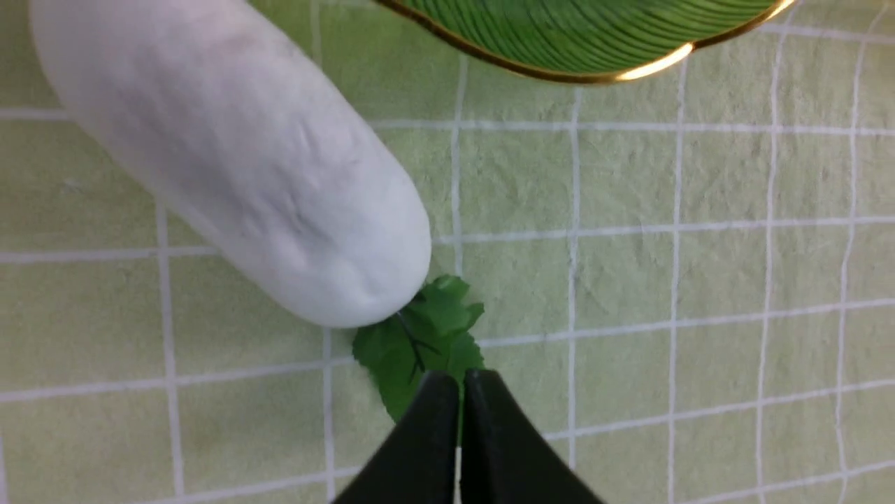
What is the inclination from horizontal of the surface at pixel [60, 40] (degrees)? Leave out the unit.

47

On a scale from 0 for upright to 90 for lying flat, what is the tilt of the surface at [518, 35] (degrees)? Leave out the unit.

49

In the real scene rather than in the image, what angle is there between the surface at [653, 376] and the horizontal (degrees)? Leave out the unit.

0

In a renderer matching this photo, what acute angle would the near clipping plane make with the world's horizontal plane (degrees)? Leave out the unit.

20

